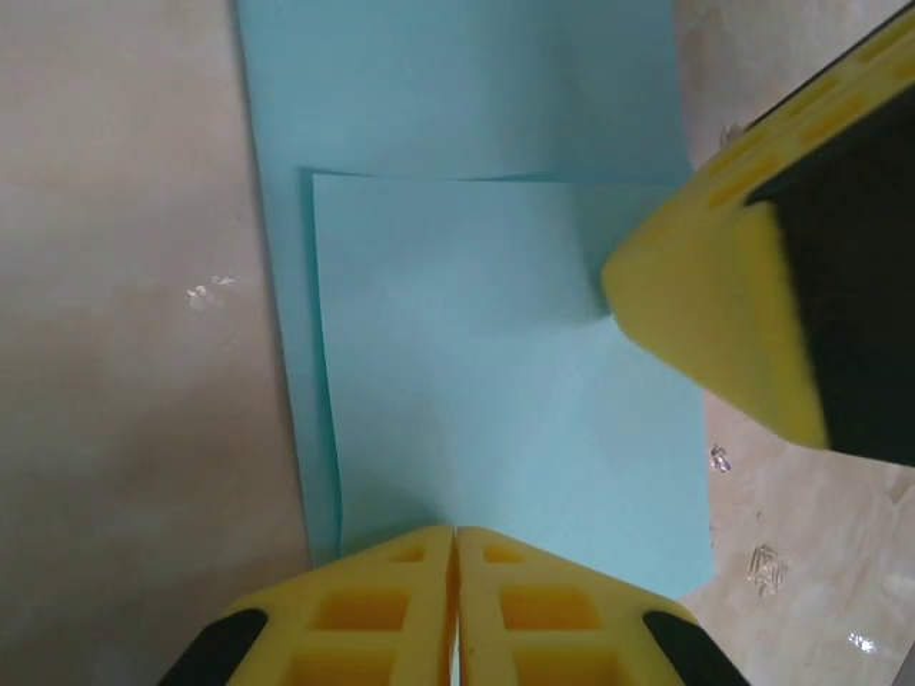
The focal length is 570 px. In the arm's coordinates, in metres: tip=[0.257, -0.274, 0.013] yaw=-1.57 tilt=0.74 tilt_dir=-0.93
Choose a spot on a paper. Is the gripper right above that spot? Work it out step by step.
Paper: at (493, 399)
Going straight down, the gripper lands at: (446, 549)
Offset right in the picture ≈ 0.010 m
Offset up in the picture ≈ 0.025 m
Picture right, in the arm's axes = (cos(yaw), sin(yaw)) = (cos(-1.57), sin(-1.57)) = (0.001, -1.000)
Picture up, in the arm's axes = (-sin(yaw), cos(yaw)) = (1.000, 0.001)
Move = offset right · picture right + offset up · picture up = 0.010 · (0.001, -1.000) + 0.025 · (1.000, 0.001) = (0.025, -0.010) m
Target = tip + move = (0.257, -0.274) + (0.025, -0.010) = (0.282, -0.284) m
Length of the move = √(0.025² + (-0.010)²) = 0.027 m
Lined up (within 0.02 m)? 0.027 ≥ 0.02, so no
